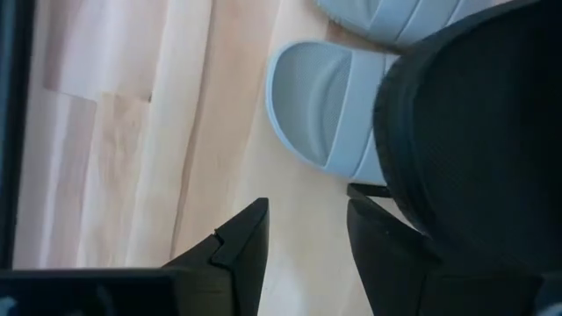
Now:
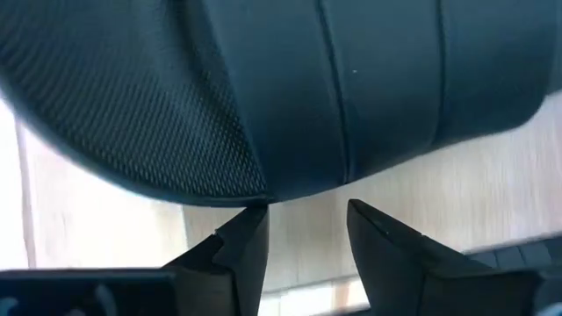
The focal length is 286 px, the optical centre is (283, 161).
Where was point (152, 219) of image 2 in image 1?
[294, 182]
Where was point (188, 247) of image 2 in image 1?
[318, 216]
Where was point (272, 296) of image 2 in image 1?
hidden
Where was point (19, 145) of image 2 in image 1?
[203, 86]
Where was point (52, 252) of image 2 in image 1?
[201, 190]
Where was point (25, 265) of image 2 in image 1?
[178, 196]
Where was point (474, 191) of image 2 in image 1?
out of view
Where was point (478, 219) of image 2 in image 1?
out of view
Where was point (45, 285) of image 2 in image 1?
on the gripper
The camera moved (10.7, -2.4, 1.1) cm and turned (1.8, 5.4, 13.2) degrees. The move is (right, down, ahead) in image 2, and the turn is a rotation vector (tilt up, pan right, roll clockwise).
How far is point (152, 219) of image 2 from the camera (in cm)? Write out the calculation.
Same point in image 1: (294, 182)
Lens distortion: small
With the camera's turn undone = (294, 182) rotated by (-1.8, -5.4, -13.2) degrees = (273, 191)
Disparity in x = 273 - 152 = 121 px
Pixels from centre = 273 - 283 = -10 px
Depth = (focal length * move right - pixels from centre * move ahead) / disparity = (286 * 10.7 - (-10) * 1.1) / 121 = (3060.2 - (-11)) / 121 = 3071.2 / 121 = 25.4 cm
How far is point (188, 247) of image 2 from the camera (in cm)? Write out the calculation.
Same point in image 1: (318, 216)
Lens distortion: small
With the camera's turn undone = (318, 216) rotated by (-1.8, -5.4, -13.2) degrees = (304, 218)
Disparity in x = 304 - 188 = 116 px
Pixels from centre = 304 - 283 = 21 px
Depth = (focal length * move right - pixels from centre * move ahead) / disparity = (286 * 10.7 - 21 * 1.1) / 116 = (3060.2 - 23.1) / 116 = 3037.1 / 116 = 26.2 cm
